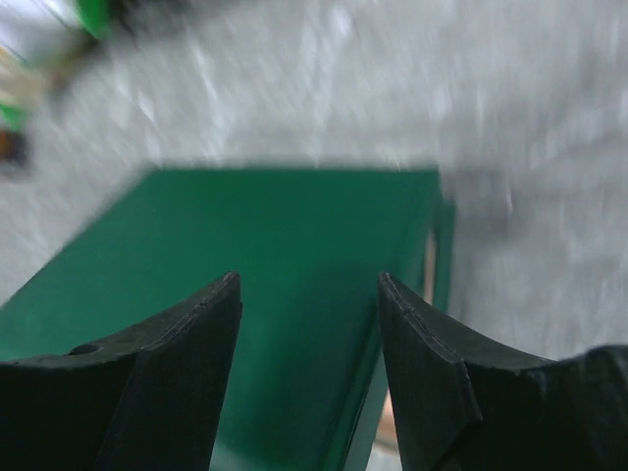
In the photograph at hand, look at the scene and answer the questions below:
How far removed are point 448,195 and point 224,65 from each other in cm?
23.7

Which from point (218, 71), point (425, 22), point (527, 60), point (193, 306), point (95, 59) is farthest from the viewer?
point (95, 59)

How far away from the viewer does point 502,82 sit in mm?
253

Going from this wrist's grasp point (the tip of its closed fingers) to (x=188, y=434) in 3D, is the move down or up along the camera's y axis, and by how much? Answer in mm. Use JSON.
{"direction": "down", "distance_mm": 30}

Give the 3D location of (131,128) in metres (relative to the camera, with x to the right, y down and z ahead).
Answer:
(-0.211, -0.117, 0.426)

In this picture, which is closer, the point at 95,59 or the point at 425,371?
the point at 425,371

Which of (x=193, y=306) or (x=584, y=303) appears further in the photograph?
(x=584, y=303)

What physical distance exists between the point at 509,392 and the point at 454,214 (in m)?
0.245

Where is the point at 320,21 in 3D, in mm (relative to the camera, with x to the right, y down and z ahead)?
(-1, -170, 307)

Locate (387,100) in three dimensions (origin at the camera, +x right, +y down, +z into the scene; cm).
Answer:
(4.9, -10.0, 29.0)

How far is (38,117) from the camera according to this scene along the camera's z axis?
50.9cm

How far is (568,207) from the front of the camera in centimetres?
24.5

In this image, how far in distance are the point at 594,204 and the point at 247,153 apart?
0.891ft

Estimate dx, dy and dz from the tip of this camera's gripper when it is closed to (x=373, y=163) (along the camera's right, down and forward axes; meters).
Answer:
(0.046, -0.073, 0.152)

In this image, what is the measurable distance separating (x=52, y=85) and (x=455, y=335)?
1.799 ft

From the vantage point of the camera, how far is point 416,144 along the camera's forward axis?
284 mm

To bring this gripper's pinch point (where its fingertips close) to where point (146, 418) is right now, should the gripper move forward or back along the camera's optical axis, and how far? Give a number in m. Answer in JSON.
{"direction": "back", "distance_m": 0.079}

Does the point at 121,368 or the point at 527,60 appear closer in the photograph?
the point at 121,368

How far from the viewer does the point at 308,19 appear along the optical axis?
312 mm

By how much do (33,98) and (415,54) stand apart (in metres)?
0.438

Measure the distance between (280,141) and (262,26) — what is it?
0.101m

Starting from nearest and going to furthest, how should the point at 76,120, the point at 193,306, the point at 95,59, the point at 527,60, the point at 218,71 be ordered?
1. the point at 193,306
2. the point at 527,60
3. the point at 218,71
4. the point at 95,59
5. the point at 76,120

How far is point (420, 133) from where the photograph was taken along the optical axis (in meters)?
0.282

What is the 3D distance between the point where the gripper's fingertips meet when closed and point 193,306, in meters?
0.053

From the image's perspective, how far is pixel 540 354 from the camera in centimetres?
26.3

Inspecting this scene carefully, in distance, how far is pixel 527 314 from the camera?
0.865 ft

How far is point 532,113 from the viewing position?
0.812 feet
